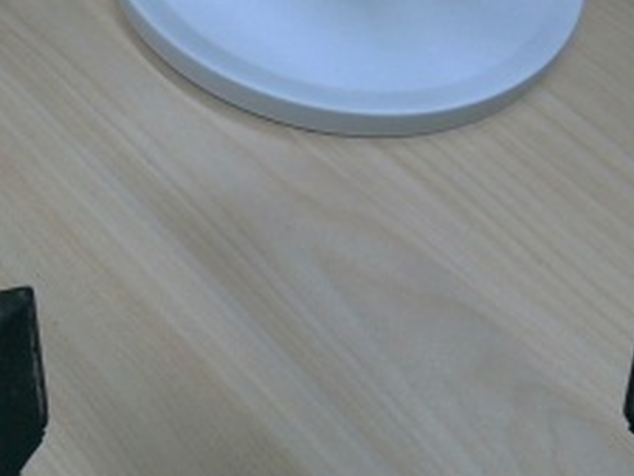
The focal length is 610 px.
point (283,238) distance from lens: 20.8 cm
point (108,215) depth estimate: 20.1 cm
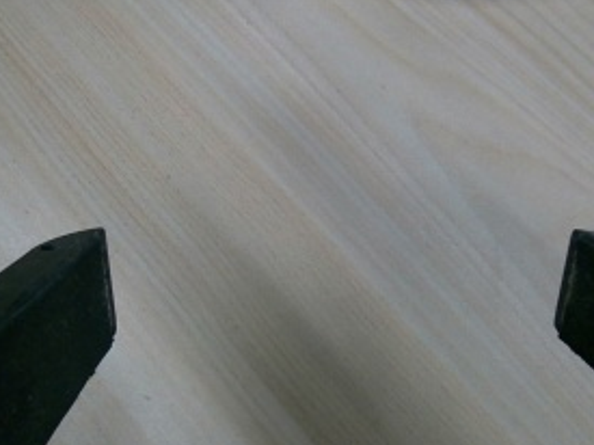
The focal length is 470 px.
point (571,81) distance from lens: 17.0 cm
point (484,299) depth estimate: 15.2 cm
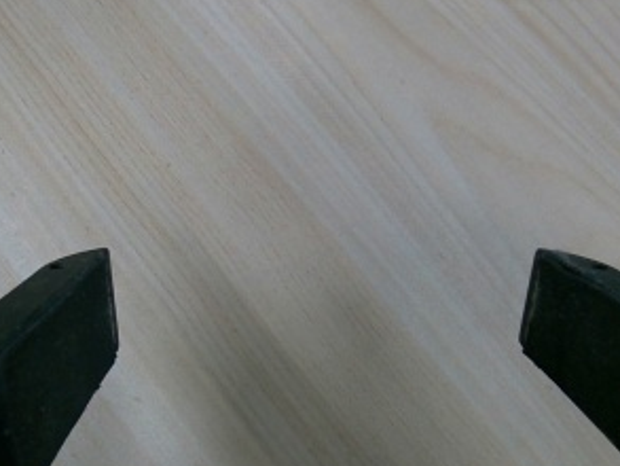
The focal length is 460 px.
point (610,458) distance from lens: 14.1 cm
point (616,68) depth estimate: 16.6 cm
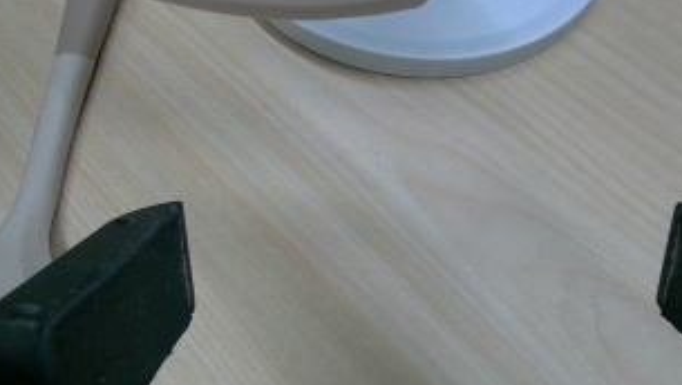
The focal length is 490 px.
point (591,218) distance from lens: 19.3 cm
point (289,321) depth estimate: 18.1 cm
